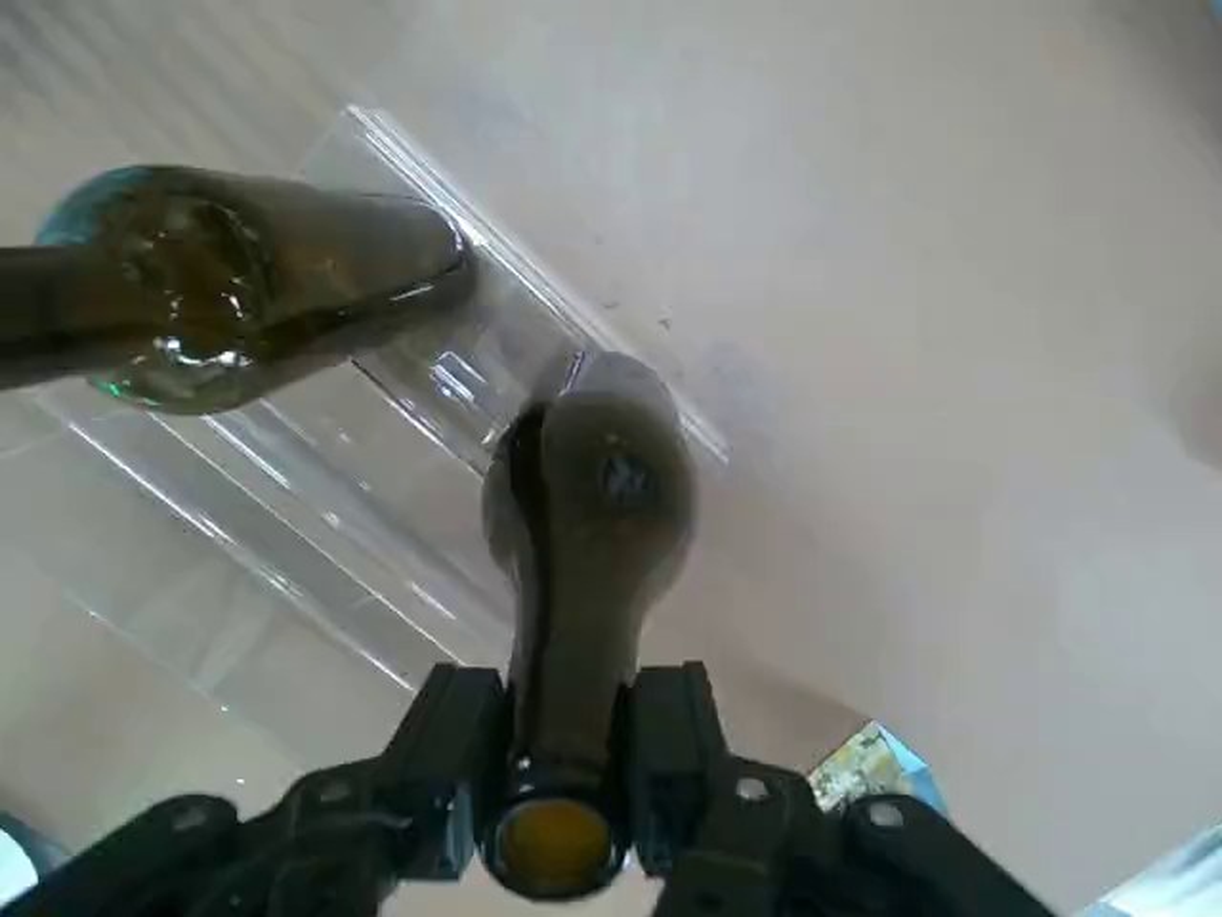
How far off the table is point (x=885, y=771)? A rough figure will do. Relative to the table, the height of point (x=885, y=771) is 4 centimetres.
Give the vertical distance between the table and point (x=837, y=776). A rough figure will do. Relative to the table, the height of point (x=837, y=776) is 2 centimetres.
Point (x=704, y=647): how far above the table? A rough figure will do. Point (x=704, y=647) is 0 centimetres above the table.
